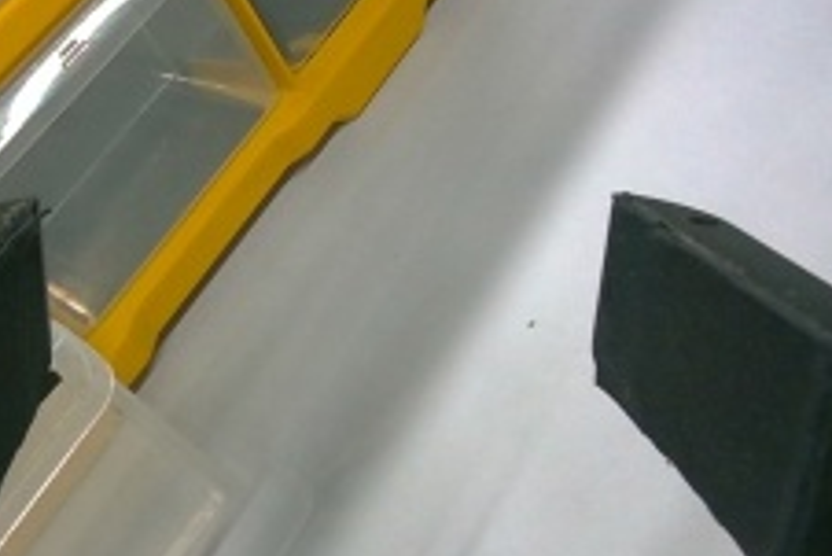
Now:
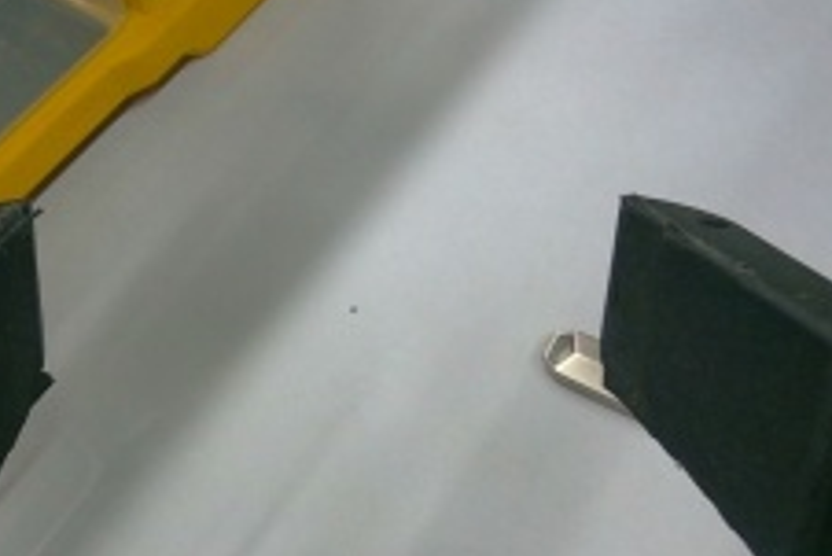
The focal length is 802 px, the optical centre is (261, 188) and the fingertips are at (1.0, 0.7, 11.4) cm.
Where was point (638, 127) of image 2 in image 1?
[794, 112]
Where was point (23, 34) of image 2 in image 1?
[188, 128]
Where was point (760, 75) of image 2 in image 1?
out of view
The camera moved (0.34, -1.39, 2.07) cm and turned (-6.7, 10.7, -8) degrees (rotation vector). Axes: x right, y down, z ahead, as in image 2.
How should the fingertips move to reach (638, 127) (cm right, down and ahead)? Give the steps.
Match in image 1: (794, 112)
Lens distortion: small
With the camera's turn undone = (794, 112) rotated by (6.7, -10.7, 8) degrees = (616, 87)
Disparity in y = 87 - 127 = -40 px
Pixels from centre = 87 - 188 = -101 px
Depth = (focal length * move down - pixels from centre * move ahead) / disparity = (802 * (-1.39) - (-101) * 2.07) / (-40) = (-1114.78 - (-209.07)) / (-40) = -905.71 / (-40) = 22.6 cm
Right of the camera = (x - centre x) * depth / focal length = (638 - 261) * 22.6 / 802 = 10.6 cm
Down from the camera = (y - centre y) * depth / focal length = (127 - 188) * 22.6 / 802 = -1.7 cm
From the fingertips = (right, down, depth) - fingertips = (10.6, -1.7, 22.6) - (1.0, 0.7, 11.4) = (9.6, -2.4, 11.2) cm
Between the fingers? no
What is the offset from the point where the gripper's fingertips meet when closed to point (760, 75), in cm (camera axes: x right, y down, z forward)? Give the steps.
Match in image 1: out of view, so can't triangulate
Depth by eye ~ 21.8 cm
Right of the camera = (x - centre x) * depth / focal length = (760 - 261) * 21.8 / 802 = 13.6 cm
Down from the camera = (y - centre y) * depth / focal length = (75 - 188) * 21.8 / 802 = -3.1 cm
From the fingertips = (right, down, depth) - fingertips = (13.6, -3.1, 21.8) - (1.0, 0.7, 11.4) = (12.6, -3.8, 10.4) cm
Between the fingers? no
